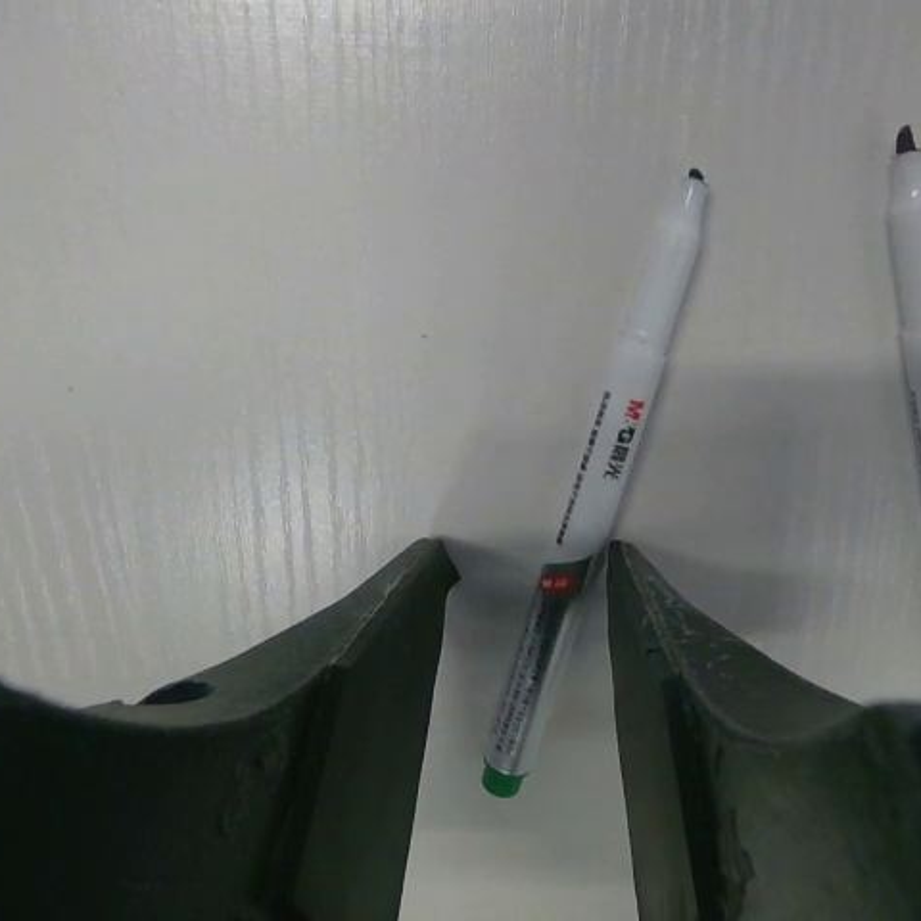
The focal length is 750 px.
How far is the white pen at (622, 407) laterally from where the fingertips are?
right: 0.4 in
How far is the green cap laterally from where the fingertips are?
left: 0.5 in
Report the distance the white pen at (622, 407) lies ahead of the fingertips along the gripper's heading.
0.6 in
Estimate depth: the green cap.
6.4 in
